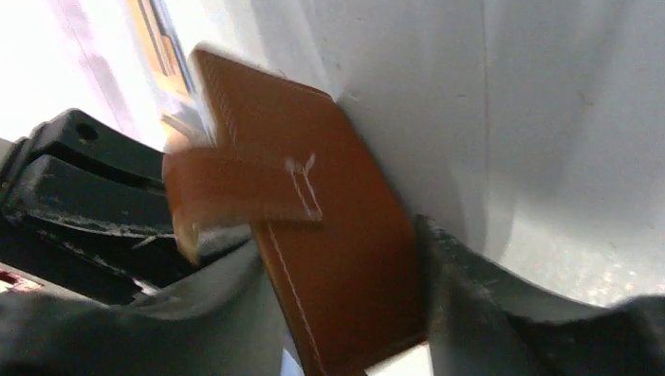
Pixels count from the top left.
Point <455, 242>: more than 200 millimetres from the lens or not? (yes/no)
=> no
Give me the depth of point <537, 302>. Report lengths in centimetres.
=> 7.0
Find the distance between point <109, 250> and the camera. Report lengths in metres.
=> 0.144
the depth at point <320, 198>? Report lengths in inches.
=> 5.5
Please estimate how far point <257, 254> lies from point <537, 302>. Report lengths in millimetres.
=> 71
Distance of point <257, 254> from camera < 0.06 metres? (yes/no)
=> no
